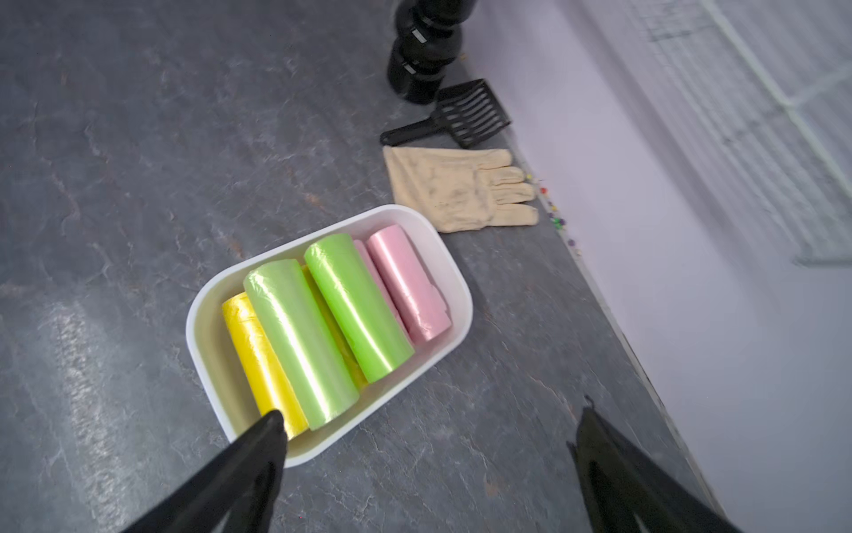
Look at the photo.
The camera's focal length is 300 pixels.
How far away from the fingertips is the pink roll @ (418, 300)? Answer in a sentence.
From the end effector fingertips to the pink roll @ (418, 300) it is 9.4 in.
Work out how far the gripper fingertips are from the yellow roll @ (264, 372). Answer in a sentence.
The gap between the jaw tips and the yellow roll @ (264, 372) is about 8.3 in.
How far do I need to slide sideways to line up with the green roll @ (383, 348)? Answer in a sentence.
Lining my fingers up with the green roll @ (383, 348) takes a sideways move of 1.6 in left.
Tell the distance of the fingers tips to the white storage box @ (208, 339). Answer in a sentence.
The white storage box lies roughly 9.3 in from the fingertips.
